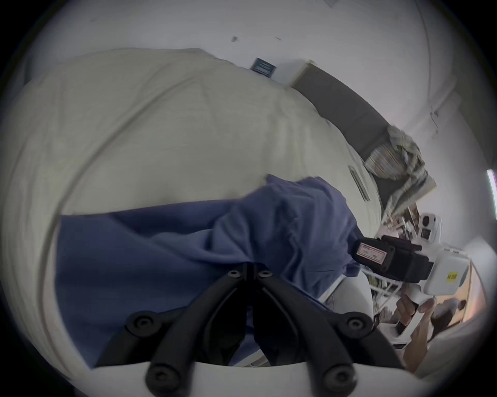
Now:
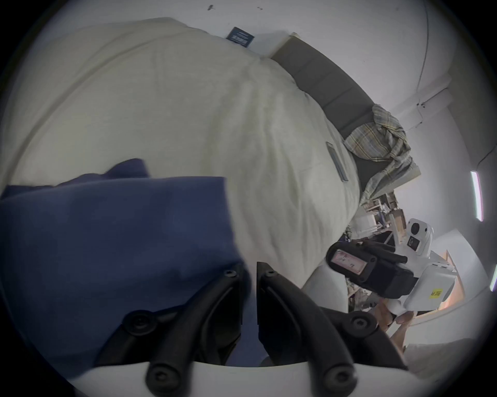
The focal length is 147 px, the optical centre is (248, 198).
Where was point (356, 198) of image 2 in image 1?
[378, 216]
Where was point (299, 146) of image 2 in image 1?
[327, 173]
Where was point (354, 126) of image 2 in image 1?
[372, 148]
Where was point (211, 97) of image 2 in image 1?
[258, 134]
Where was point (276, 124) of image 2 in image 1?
[308, 154]
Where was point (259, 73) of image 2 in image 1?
[287, 106]
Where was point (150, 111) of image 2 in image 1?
[218, 144]
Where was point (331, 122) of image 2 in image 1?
[352, 146]
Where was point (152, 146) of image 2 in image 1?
[227, 173]
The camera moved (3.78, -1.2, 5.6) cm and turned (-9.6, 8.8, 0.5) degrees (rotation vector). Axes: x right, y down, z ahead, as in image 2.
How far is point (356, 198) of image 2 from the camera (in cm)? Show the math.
Match in image 1: (378, 216)
Lens distortion: too large to triangulate
Estimated depth ~ 48.9 cm
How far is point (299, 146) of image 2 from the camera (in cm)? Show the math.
Match in image 1: (327, 173)
Lens distortion: too large to triangulate
Estimated depth ~ 30.8 cm
